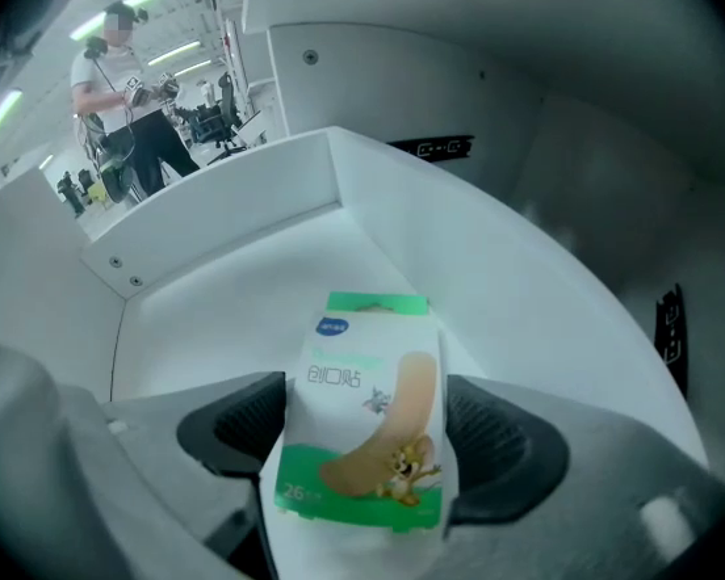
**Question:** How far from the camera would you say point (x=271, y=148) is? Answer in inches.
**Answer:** Maybe 5.5 in.

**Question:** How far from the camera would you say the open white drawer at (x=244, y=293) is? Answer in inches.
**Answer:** Maybe 5.5 in.

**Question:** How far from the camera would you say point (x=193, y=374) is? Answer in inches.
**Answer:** Maybe 4.4 in.

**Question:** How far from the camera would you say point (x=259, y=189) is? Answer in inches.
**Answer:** Maybe 6.2 in.

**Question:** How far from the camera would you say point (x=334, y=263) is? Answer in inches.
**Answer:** Maybe 6.1 in.

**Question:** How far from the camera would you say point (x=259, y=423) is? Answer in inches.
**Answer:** Maybe 2.5 in.

